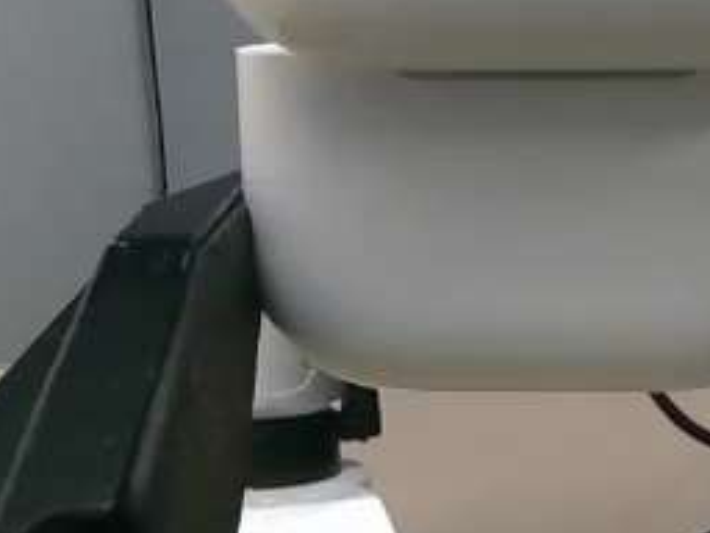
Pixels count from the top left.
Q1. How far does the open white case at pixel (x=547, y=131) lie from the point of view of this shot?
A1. ~3.4 in

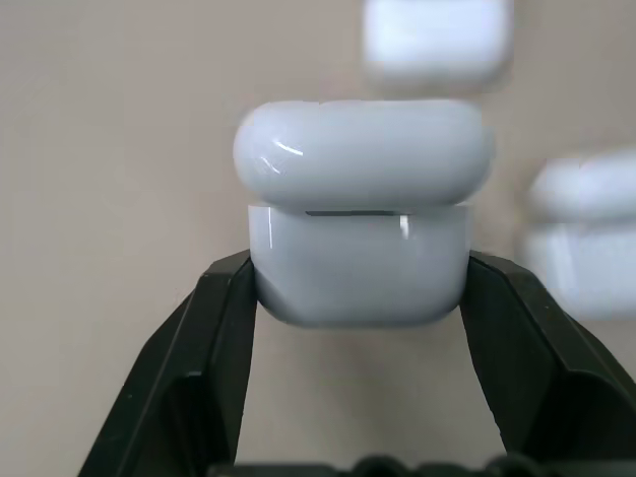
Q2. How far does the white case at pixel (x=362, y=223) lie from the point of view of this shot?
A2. ~3.1 in

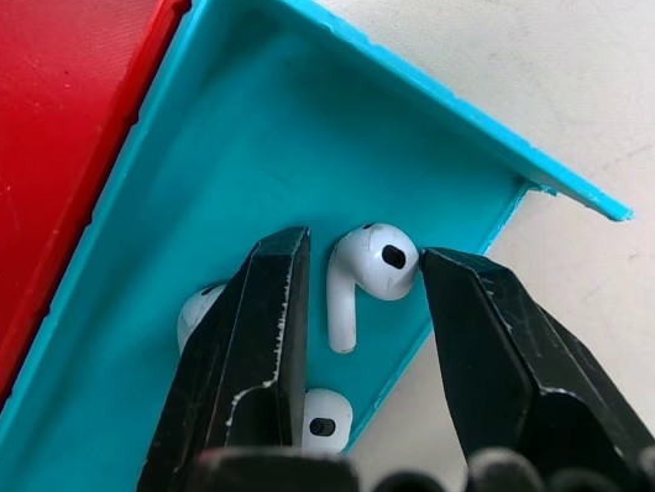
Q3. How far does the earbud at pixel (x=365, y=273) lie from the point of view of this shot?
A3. ~3.8 in

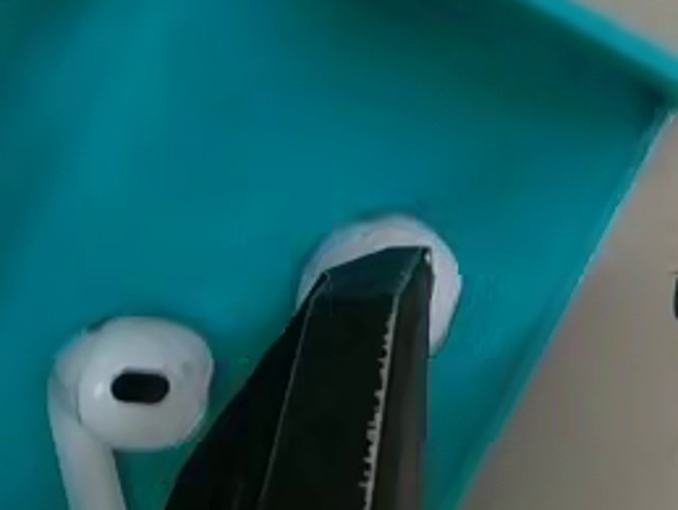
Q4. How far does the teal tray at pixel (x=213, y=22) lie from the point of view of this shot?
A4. ~4.4 in

